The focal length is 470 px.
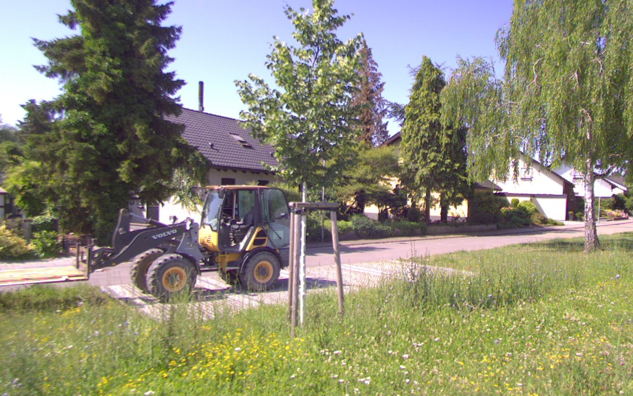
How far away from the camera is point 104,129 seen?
18206mm

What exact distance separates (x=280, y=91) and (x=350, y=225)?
2019cm

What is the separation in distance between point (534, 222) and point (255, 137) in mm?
37117

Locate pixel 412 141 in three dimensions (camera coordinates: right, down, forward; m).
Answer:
(6.19, -3.52, 30.18)

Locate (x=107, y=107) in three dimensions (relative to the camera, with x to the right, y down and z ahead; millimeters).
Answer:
(-7773, -3245, 18723)

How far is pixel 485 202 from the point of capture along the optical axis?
34.9 m

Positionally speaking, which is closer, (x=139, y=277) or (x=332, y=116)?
(x=332, y=116)

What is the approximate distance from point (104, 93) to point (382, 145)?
18.9 metres

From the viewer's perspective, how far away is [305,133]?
6020 millimetres

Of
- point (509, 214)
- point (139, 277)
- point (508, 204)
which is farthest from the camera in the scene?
point (508, 204)

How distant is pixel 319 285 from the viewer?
39.9ft

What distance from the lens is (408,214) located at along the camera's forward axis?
29269 mm

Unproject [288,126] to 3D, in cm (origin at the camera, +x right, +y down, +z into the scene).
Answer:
(-35, -93, 645)

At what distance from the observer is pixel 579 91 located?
15657mm

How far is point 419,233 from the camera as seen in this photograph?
28.9 metres

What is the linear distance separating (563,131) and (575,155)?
1289 millimetres

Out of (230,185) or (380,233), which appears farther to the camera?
(380,233)

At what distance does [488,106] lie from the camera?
19929 millimetres

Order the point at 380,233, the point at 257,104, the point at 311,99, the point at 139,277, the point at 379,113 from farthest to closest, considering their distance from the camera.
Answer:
the point at 379,113 > the point at 380,233 > the point at 139,277 > the point at 257,104 > the point at 311,99

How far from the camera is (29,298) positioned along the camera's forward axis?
10262mm

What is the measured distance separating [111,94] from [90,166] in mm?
3006

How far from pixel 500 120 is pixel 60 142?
674 inches

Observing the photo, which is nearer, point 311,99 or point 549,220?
point 311,99
